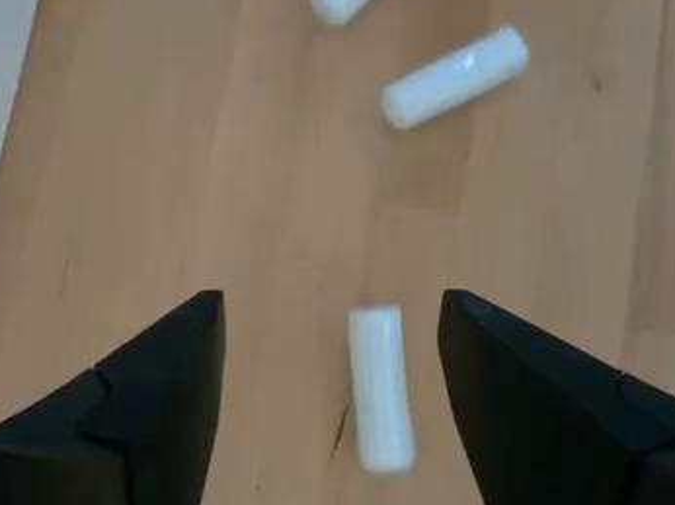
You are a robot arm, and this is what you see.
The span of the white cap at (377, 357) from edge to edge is 2.7 centimetres.
